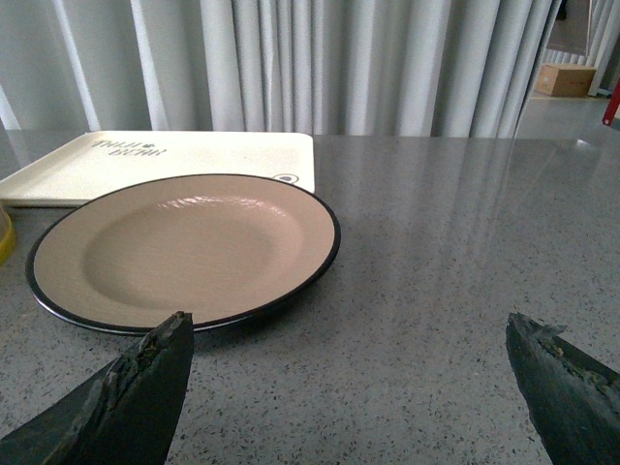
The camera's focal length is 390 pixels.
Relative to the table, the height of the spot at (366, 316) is 0.000m.
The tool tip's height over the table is 0.126m.
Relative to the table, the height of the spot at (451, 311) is 0.000m.
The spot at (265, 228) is 0.025m above the table.
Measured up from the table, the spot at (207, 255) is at 0.016m.
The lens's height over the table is 0.195m.
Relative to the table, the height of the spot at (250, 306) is 0.044m.
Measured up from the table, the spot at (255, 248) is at 0.019m.
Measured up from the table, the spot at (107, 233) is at 0.035m.
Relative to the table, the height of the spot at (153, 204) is 0.039m.
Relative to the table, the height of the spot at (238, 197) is 0.039m.
